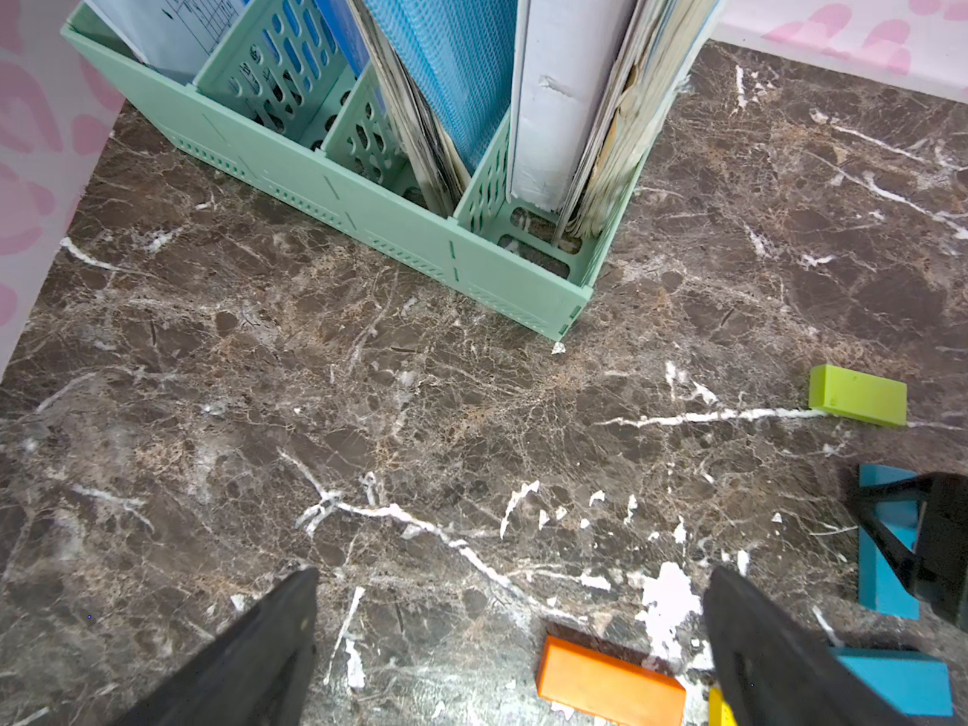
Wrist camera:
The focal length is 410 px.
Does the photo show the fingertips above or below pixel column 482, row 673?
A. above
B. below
A.
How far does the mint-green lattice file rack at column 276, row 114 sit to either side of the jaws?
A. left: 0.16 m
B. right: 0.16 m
A.
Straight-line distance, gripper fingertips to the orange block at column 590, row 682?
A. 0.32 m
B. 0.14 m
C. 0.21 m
C.
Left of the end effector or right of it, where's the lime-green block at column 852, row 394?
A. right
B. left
A.
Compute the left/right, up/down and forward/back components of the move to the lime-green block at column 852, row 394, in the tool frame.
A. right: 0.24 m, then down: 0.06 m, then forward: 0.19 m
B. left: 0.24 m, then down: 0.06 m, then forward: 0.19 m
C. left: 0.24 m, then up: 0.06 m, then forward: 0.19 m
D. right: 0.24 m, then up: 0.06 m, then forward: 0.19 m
A.
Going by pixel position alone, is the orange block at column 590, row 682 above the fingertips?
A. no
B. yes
A.
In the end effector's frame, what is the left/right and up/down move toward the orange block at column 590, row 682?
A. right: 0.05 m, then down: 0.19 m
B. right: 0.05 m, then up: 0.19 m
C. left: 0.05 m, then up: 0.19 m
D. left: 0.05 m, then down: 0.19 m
A.
